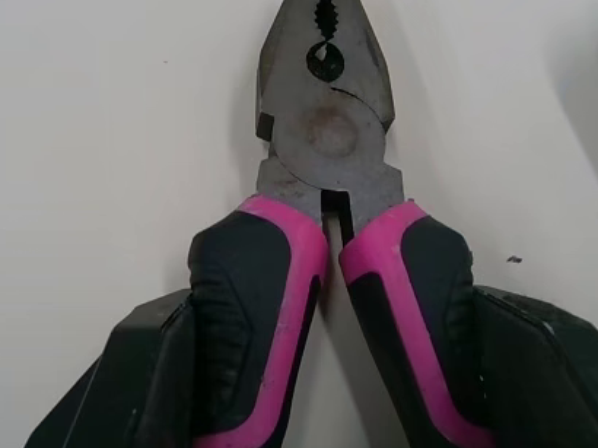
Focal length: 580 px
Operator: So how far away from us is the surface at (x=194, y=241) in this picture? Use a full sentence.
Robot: In camera coordinates, the surface at (x=194, y=241) has a depth of 10 centimetres.
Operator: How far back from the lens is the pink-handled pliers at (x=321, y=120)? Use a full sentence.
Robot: The z-distance from the camera to the pink-handled pliers at (x=321, y=120) is 10 centimetres.
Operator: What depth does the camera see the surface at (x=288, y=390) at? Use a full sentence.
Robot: The surface at (x=288, y=390) lies at roughly 9 centimetres from the camera.
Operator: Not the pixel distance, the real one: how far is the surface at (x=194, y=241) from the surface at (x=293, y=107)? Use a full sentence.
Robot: Measured point to point, the surface at (x=194, y=241) and the surface at (x=293, y=107) are 3 centimetres apart.
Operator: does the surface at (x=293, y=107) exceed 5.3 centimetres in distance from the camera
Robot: Yes
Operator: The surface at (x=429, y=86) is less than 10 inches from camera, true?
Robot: Yes
